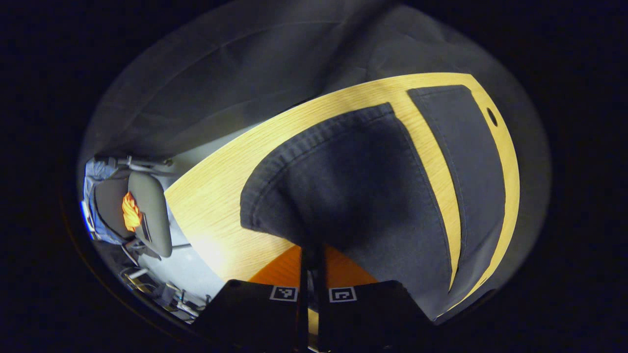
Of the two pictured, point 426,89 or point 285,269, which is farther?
point 426,89

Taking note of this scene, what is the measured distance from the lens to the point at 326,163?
0.453ft

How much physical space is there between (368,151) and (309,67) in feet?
2.071

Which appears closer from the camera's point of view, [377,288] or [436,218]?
[377,288]

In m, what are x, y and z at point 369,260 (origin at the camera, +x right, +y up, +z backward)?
(0.061, -0.100, -0.142)

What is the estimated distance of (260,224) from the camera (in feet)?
0.441

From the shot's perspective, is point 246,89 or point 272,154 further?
point 246,89

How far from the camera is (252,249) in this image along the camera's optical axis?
5.73 inches

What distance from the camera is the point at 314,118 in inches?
5.35

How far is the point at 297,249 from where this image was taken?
4.75 inches

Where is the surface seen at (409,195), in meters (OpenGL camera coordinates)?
(0.101, -0.019, -0.142)

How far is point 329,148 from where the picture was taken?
0.450 ft

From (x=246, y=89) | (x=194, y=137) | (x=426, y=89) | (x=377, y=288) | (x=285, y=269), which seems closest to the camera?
(x=377, y=288)

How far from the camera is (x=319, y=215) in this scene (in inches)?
5.54

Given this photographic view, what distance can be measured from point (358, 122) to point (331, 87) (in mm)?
784

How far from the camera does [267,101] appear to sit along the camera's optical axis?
67.2 centimetres

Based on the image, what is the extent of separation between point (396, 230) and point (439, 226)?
0.073m

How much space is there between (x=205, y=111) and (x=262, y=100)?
11.35 inches

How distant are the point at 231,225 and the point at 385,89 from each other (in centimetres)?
23.8

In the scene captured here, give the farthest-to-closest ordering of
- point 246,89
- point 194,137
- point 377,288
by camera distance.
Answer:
1. point 194,137
2. point 246,89
3. point 377,288

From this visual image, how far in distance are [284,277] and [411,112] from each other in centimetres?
21.3

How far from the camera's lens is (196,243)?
14.1 centimetres

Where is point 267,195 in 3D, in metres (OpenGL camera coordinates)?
(-0.040, -0.016, -0.131)
